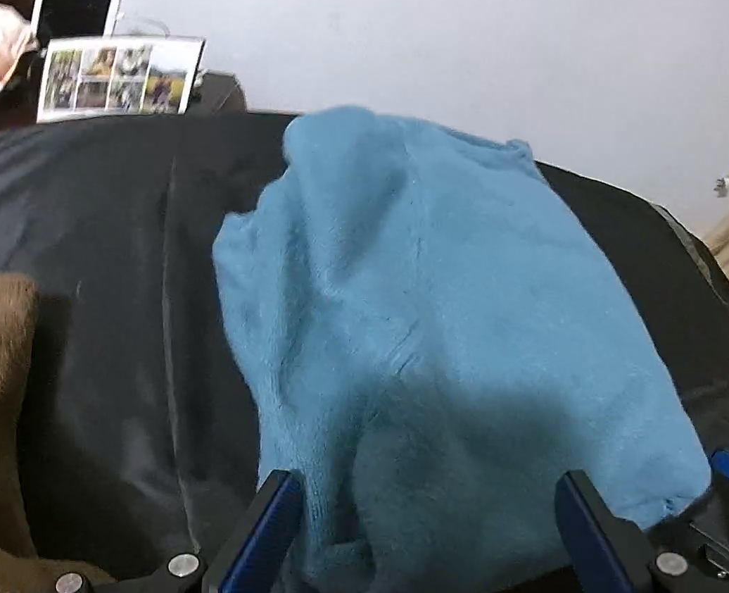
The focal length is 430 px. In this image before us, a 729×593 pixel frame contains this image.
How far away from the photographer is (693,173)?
945 millimetres

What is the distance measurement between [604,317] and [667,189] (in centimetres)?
113.2

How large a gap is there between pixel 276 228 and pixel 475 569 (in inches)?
5.90

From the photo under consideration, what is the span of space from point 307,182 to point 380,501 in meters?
0.13

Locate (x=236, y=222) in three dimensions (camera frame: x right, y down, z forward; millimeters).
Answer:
(-68, -41, 221)

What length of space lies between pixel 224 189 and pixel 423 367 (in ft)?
0.64

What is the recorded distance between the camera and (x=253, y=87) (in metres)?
0.84

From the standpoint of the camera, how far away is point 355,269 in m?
0.17

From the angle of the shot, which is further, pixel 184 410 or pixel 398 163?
pixel 398 163

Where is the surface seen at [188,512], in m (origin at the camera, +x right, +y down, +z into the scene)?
(-0.070, 0.078, 0.139)

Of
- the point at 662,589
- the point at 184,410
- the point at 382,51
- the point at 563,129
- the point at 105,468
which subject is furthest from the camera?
the point at 563,129

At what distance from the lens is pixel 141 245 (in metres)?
0.22

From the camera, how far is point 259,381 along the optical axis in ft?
0.48

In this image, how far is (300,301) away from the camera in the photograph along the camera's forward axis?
0.526 ft

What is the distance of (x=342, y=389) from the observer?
0.14 metres

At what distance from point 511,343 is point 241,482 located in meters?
0.12

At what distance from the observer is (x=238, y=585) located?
0.07 m

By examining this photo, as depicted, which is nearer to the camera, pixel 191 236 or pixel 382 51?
pixel 191 236

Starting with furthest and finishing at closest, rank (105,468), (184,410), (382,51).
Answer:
1. (382,51)
2. (184,410)
3. (105,468)

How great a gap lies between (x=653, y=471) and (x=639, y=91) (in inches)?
40.03

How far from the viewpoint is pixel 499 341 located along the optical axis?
17.0 cm

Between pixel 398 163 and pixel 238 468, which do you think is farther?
pixel 398 163

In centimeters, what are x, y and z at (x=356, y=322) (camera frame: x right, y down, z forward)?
(-0.3, 0.9, 15.3)
